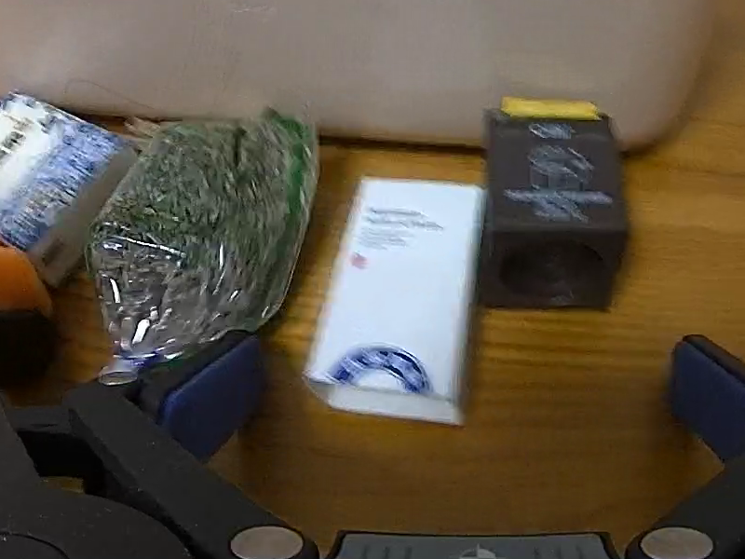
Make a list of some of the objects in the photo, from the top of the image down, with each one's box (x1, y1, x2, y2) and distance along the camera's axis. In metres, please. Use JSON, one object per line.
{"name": "black box", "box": [477, 111, 628, 308], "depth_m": 0.150}
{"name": "green plastic-wrapped package", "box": [88, 111, 318, 372], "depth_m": 0.153}
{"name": "white box", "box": [305, 179, 484, 424], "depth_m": 0.148}

